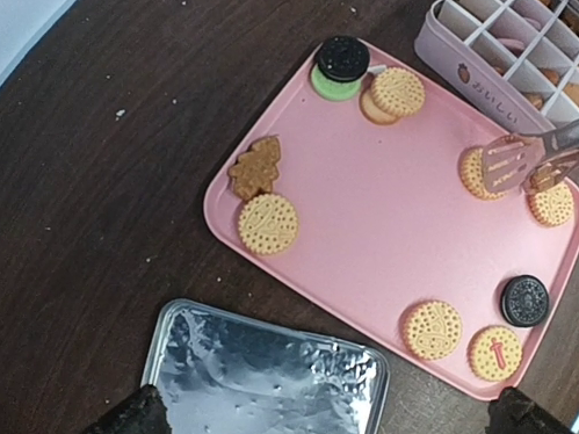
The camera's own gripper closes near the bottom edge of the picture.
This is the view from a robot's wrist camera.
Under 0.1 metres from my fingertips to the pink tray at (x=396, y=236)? No
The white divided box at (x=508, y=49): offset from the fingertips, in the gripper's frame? Right by 0.169 metres, up by 0.095 metres and forward by 0.295 metres
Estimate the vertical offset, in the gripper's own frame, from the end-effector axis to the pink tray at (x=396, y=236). Down by 0.060 metres
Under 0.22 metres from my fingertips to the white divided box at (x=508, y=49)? No
